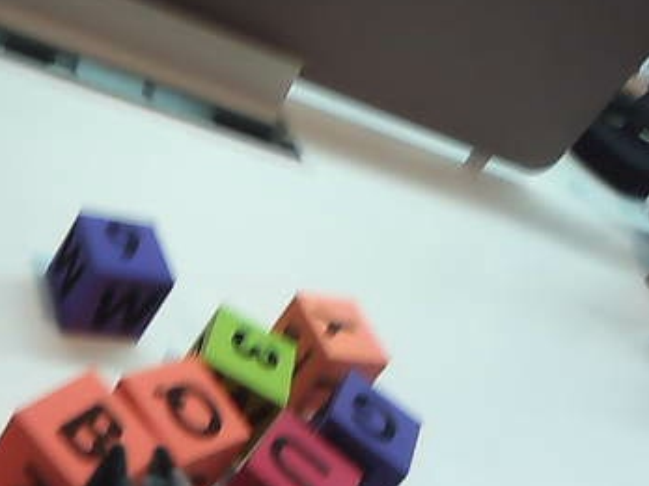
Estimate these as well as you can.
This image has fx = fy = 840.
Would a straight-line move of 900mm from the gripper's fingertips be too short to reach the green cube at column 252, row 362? no
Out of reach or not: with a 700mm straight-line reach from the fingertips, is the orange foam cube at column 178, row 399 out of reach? no
